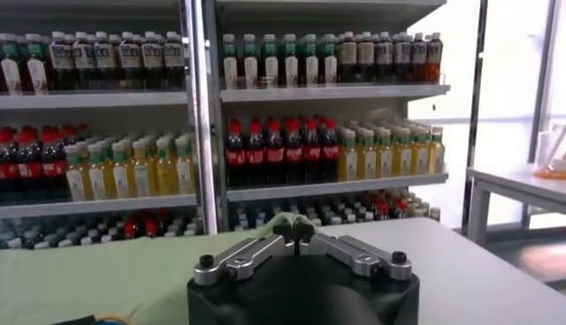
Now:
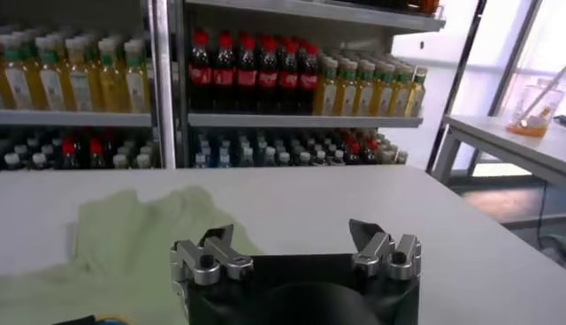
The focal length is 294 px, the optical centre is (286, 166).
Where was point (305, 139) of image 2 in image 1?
[335, 204]
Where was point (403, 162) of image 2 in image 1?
[437, 218]
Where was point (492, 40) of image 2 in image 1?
[510, 92]
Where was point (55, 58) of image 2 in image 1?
[124, 157]
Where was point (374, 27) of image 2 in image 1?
[388, 98]
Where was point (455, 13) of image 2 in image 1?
[466, 75]
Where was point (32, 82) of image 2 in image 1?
[106, 177]
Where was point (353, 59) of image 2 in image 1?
[370, 128]
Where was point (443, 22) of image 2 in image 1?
[448, 86]
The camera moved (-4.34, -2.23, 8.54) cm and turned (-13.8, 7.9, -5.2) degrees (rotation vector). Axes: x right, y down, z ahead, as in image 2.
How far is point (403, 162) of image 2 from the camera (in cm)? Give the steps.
In image 1: (437, 218)
Lens distortion: small
Corrected for the turn = (437, 218) rotated by (13.8, -7.9, 5.2) degrees = (385, 156)
Parallax in x = 385 − 403 = -18 px
Pixels from centre = 385 − 286 = 99 px
Depth = (focal length × move right − pixels from centre × move ahead) / parallax = (294 × (-4.34) − 99 × 8.54) / (-18) = (-1275.96 − 845.46) / (-18) = -2121.42 / (-18) = 117.9 cm
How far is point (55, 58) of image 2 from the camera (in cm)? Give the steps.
In image 1: (124, 157)
Lens distortion: small
Corrected for the turn = (124, 157) rotated by (13.8, -7.9, 5.2) degrees = (62, 61)
Parallax in x = 62 − 55 = 7 px, too small to triangulate
Depth by eye ≈ 80.1 cm
